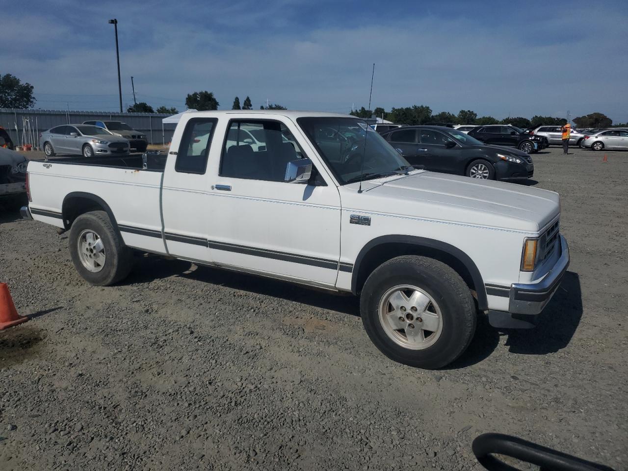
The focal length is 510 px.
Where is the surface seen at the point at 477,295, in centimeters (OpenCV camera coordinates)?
(120, 44, 379)

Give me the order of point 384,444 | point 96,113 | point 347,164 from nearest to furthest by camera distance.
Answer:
1. point 384,444
2. point 347,164
3. point 96,113

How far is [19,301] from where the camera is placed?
5.50 m

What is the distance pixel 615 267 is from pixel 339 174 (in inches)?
169

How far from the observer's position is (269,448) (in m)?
3.11

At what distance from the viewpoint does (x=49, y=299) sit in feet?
18.2

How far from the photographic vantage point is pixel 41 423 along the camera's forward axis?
337 cm

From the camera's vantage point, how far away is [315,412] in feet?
11.4

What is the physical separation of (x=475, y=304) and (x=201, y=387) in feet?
7.07

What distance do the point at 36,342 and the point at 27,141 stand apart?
32.1 m

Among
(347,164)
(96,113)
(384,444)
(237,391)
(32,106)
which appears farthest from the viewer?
(32,106)

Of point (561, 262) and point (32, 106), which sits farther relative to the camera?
point (32, 106)

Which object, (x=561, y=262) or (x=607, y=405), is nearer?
(x=607, y=405)

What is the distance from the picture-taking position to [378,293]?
405 cm

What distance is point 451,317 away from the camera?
12.4 feet

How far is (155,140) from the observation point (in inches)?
1484

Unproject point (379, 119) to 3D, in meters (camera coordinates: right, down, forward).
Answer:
(0.83, -1.47, 6.50)

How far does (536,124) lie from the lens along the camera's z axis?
51.9 meters

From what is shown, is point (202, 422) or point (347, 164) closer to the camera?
point (202, 422)

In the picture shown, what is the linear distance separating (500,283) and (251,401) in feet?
6.40

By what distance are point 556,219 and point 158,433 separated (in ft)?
11.4

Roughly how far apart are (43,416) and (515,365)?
11.4 feet

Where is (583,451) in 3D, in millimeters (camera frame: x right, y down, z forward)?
(1583, 1272, 3027)
